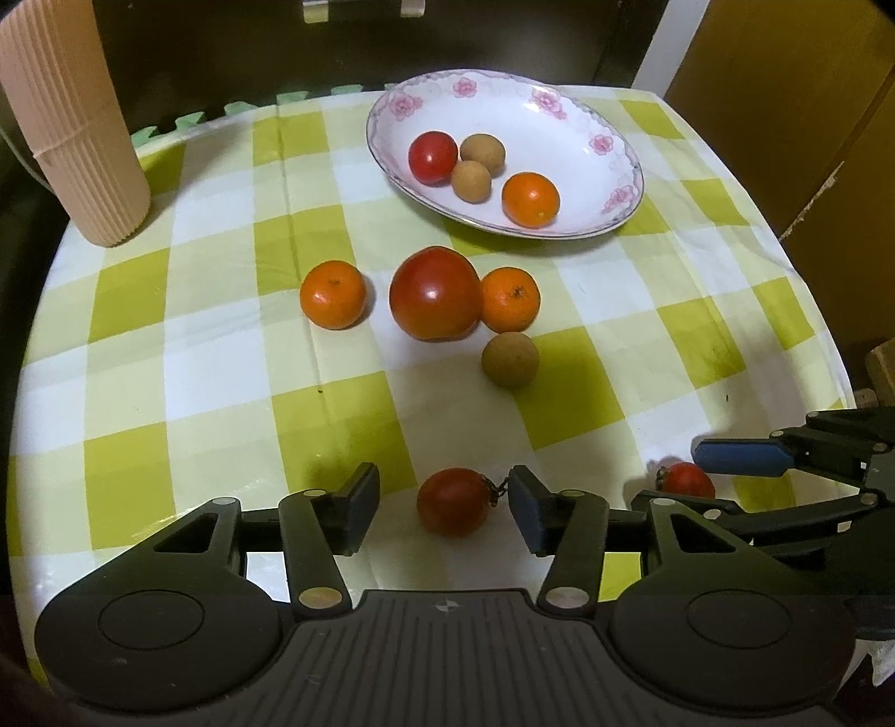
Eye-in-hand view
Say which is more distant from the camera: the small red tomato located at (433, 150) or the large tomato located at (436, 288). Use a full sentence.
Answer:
Measured from the camera, the farther of the small red tomato located at (433, 150) and the large tomato located at (436, 288) is the small red tomato.
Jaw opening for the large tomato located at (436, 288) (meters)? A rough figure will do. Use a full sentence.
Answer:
The span of the large tomato located at (436, 288) from edge to edge is 0.04 m.
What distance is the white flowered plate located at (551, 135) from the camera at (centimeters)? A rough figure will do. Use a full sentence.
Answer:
The white flowered plate located at (551, 135) lies at roughly 27 cm from the camera.
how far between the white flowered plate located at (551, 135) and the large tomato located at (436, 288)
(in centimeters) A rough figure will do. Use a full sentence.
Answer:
Measured in 3D, the distance from the white flowered plate located at (551, 135) to the large tomato located at (436, 288) is 20 cm.
